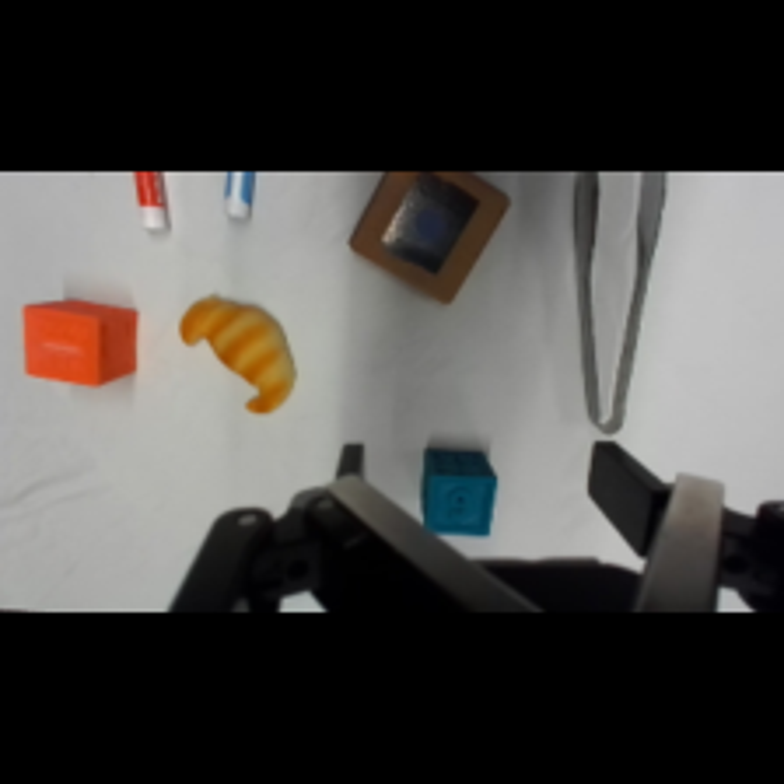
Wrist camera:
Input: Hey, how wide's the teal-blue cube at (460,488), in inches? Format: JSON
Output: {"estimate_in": 2.3}
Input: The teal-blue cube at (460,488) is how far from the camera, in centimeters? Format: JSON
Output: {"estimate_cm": 35.1}
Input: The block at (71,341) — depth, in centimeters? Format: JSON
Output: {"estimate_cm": 31.7}
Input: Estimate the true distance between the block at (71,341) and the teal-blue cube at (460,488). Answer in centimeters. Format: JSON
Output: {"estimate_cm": 32.1}
